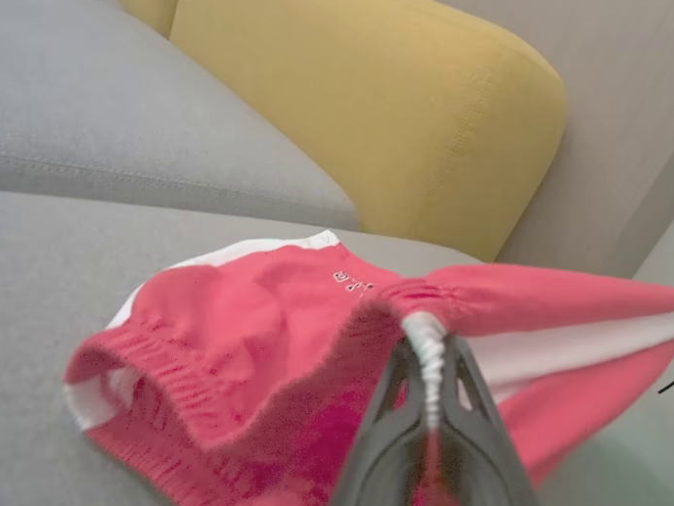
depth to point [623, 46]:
0.818 meters
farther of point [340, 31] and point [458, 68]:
Point [340, 31]
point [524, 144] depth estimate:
0.815 meters
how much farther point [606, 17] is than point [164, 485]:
0.676 meters
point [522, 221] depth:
0.938 meters
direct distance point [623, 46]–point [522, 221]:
0.358 meters
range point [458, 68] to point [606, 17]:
0.365 meters
